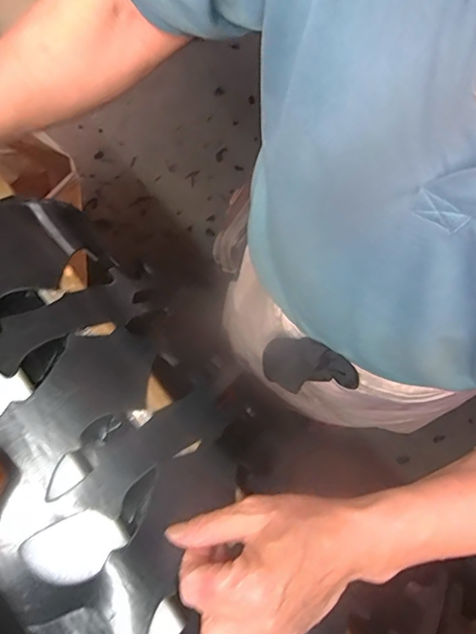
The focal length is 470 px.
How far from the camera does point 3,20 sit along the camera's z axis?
150.9cm

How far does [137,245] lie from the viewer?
1.393 metres

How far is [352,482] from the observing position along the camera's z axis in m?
1.205

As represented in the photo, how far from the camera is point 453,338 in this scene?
1.029 feet

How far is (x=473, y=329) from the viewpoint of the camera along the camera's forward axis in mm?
291

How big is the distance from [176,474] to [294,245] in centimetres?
19.7

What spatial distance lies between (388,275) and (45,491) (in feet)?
0.944

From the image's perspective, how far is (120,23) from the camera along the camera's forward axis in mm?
358

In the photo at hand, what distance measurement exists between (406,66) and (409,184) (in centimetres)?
5.2

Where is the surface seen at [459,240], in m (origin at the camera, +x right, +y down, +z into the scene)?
(0.113, -0.039, 0.239)

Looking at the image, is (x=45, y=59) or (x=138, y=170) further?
(x=138, y=170)

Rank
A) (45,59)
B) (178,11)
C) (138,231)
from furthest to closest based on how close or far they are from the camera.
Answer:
(138,231) → (45,59) → (178,11)

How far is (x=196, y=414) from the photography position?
0.386 m

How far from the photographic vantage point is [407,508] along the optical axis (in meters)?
0.317

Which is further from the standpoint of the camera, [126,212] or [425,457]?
[126,212]

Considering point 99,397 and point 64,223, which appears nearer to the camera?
point 99,397

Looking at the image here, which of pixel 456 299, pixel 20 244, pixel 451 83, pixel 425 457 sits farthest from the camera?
pixel 425 457

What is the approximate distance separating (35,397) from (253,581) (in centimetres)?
20.9

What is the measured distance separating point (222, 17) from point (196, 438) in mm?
310

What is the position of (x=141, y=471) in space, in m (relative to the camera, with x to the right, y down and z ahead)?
(-0.073, 0.117, 0.354)

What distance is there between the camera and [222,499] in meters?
0.360

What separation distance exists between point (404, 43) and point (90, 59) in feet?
0.873

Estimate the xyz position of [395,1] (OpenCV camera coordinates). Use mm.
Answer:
(67, -135, 200)
